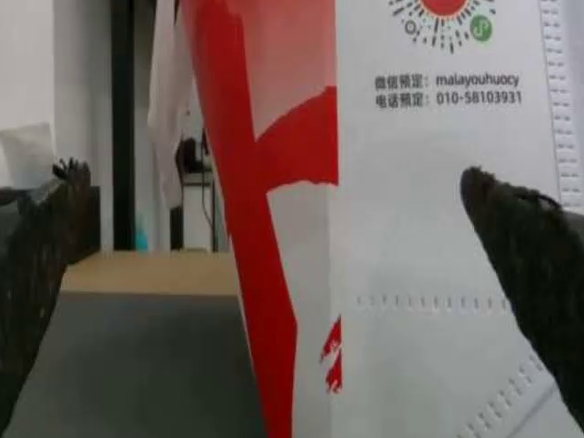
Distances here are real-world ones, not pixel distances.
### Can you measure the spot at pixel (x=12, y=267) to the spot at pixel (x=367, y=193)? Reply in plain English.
They're about 0.138 m apart.

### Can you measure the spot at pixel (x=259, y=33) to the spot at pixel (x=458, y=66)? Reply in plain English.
They're about 0.090 m apart.

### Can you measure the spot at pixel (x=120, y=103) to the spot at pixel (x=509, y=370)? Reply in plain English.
They're about 0.918 m apart.

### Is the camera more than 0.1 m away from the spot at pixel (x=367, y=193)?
Yes

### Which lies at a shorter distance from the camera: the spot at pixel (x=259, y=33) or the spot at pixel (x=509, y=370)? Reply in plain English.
It's the spot at pixel (x=509, y=370).

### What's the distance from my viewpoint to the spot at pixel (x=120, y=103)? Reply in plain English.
About 0.938 m from the camera.

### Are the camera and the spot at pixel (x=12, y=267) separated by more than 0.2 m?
No

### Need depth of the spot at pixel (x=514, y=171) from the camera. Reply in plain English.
0.185 m.

